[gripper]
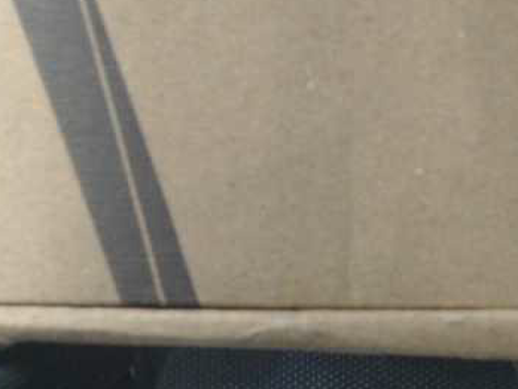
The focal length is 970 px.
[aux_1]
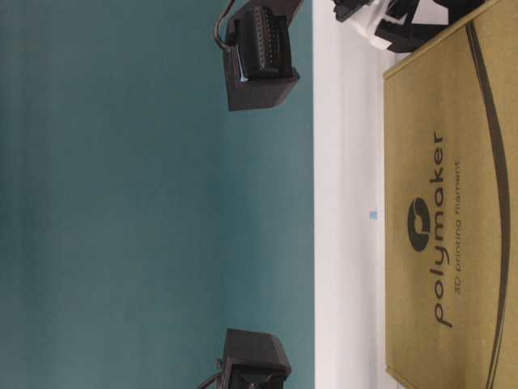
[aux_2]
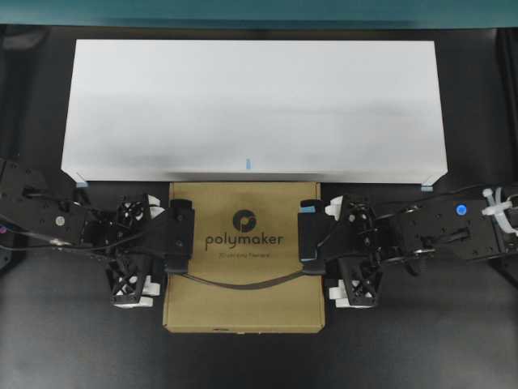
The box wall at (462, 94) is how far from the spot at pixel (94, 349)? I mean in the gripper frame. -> 5.8 cm
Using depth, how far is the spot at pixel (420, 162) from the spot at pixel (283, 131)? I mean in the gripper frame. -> 1.2 cm
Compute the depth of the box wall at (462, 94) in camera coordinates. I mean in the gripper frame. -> 8.2 cm
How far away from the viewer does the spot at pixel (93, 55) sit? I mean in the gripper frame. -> 8.5 cm
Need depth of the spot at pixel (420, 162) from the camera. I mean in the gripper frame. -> 8.4 cm
